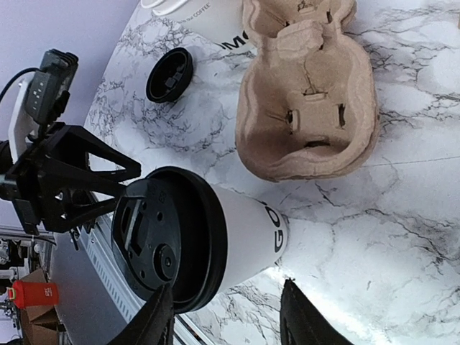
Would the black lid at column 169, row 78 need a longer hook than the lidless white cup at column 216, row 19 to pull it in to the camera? yes
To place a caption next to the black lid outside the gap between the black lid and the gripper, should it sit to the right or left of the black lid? left
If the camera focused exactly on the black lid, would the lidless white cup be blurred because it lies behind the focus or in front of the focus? in front of the focus
